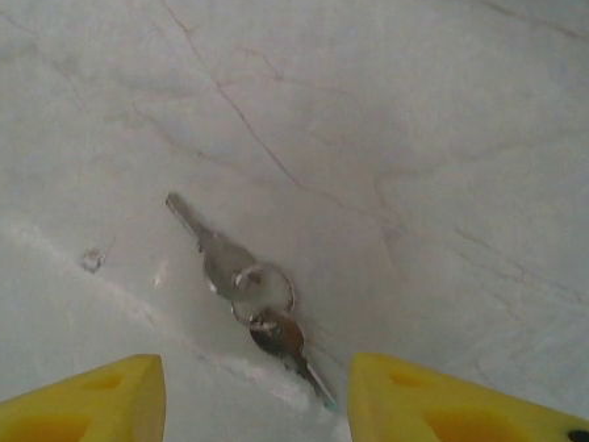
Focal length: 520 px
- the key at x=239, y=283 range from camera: 12.6 cm
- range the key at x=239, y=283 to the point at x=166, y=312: 2.0 cm
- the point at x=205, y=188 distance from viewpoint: 12.3 cm
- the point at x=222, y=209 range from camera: 12.3 cm
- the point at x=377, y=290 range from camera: 12.4 cm
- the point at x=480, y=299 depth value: 12.3 cm
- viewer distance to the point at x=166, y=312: 12.8 cm
